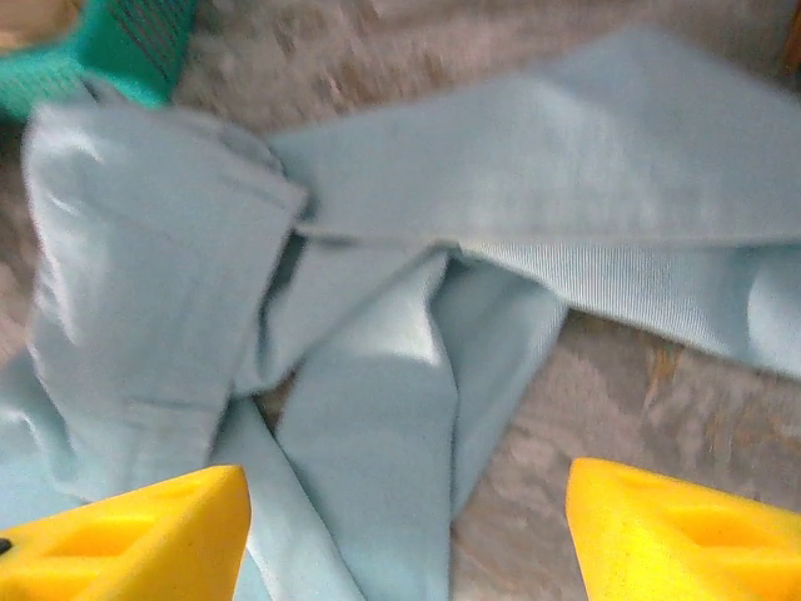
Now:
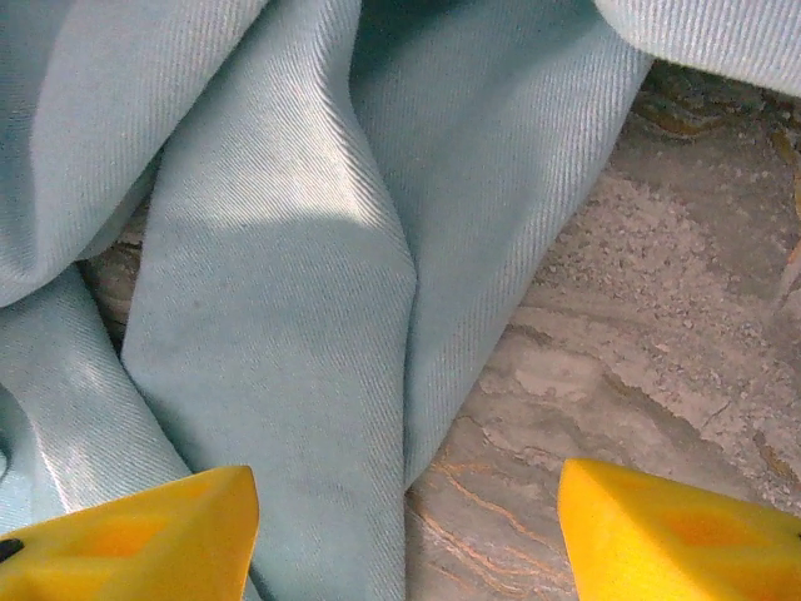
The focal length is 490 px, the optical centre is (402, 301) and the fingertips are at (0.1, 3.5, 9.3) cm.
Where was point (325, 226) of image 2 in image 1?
[412, 365]
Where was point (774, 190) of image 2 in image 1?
[636, 358]
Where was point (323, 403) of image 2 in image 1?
[404, 467]
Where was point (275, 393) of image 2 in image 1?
[375, 461]
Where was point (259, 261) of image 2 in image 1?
[373, 382]
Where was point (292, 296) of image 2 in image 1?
[389, 401]
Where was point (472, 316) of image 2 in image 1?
[489, 416]
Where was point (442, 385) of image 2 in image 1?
[472, 457]
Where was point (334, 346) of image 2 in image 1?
[413, 431]
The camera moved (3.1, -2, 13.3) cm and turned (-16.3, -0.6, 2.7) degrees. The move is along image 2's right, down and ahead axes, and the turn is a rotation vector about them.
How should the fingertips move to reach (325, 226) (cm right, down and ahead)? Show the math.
Same point in image 1: (412, 365)
Lens distortion: small
Without the rotation = (412, 365) rotated by (16.3, 0.6, -2.7) degrees = (417, 224)
Parallax in x = 417 - 325 = 92 px
Pixels from centre = 417 - 402 = 15 px
Depth = (focal length · move right - pixels from centre · move ahead) / parallax = (490 · 3.1 - 15 · 13.3) / 92 = (1519 - 199.5) / 92 = 1319.5 / 92 = 14.3 cm
Right of the camera = (x - centre x) · depth / focal length = (325 - 402) · 14.3 / 490 = -2.2 cm
Down from the camera = (y - centre y) · depth / focal length = (226 - 301) · 14.3 / 490 = -2.2 cm
From the fingertips = (right, down, depth) - fingertips = (-2.2, -2.2, 14.3) - (0.1, 3.5, 9.3) = (-2.3, -5.7, 5.0) cm
Is that point where the fingertips would close? no
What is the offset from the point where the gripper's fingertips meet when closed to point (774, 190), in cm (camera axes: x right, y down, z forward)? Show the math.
Same point in image 1: (636, 358)
Lens distortion: small
Without the rotation = (636, 358) rotated by (16.3, 0.6, -2.7) degrees = (644, 206)
Parallax in x = 644 - 774 = -130 px
Pixels from centre = 644 - 402 = 242 px
Depth = (focal length · move right - pixels from centre · move ahead) / parallax = (490 · 3.1 - 242 · 13.3) / (-130) = (1519 - 3218.6) / (-130) = -1699.6 / (-130) = 13.1 cm
Right of the camera ≈ 10.1 cm
Down from the camera ≈ -3.0 cm
From the fingertips = (right, down, depth) - fingertips = (10.1, -3.0, 13.1) - (0.1, 3.5, 9.3) = (10.0, -6.5, 3.8) cm
Is that point where the fingertips would close? no
